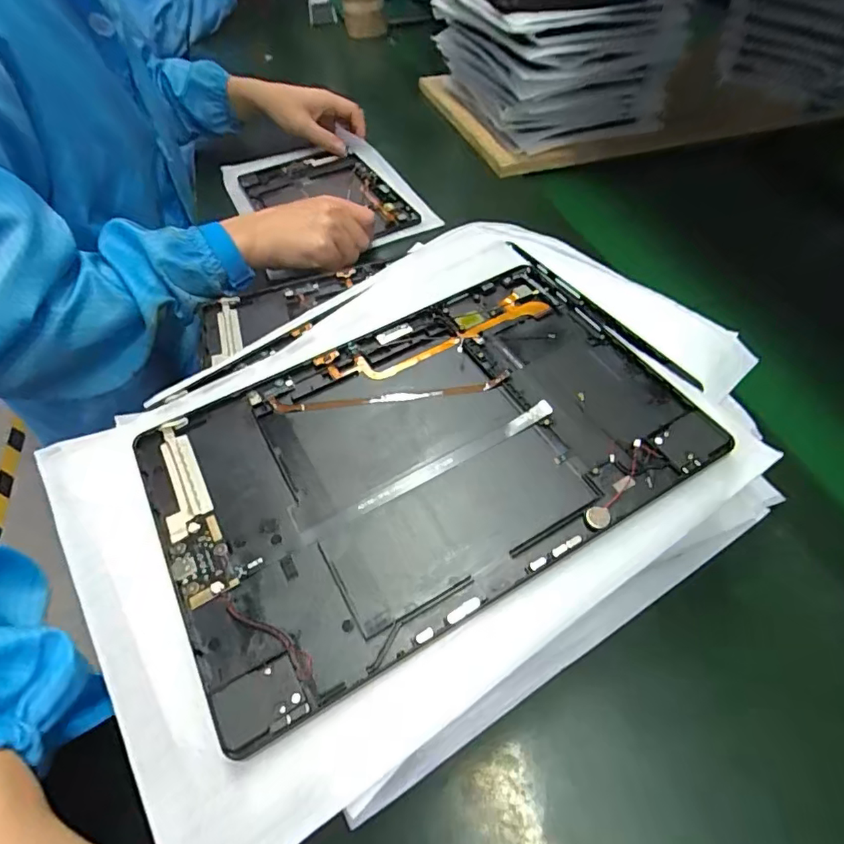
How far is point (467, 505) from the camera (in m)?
0.244
